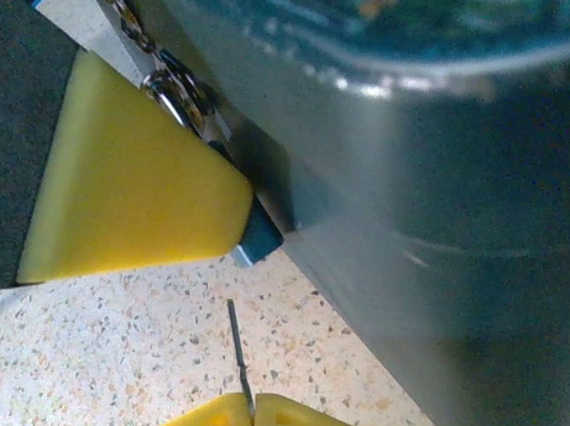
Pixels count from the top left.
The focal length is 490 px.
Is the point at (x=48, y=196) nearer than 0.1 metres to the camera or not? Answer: yes
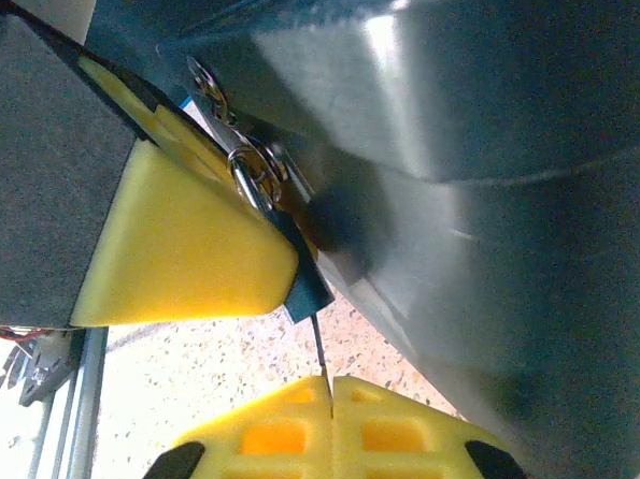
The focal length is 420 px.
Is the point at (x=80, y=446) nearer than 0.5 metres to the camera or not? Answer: yes
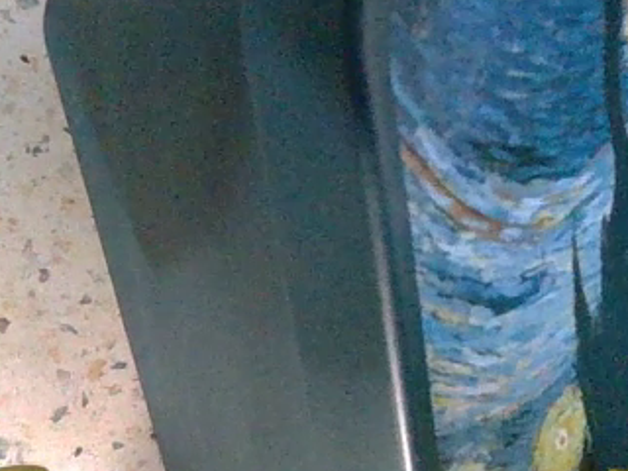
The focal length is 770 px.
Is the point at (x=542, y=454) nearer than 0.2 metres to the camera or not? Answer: yes
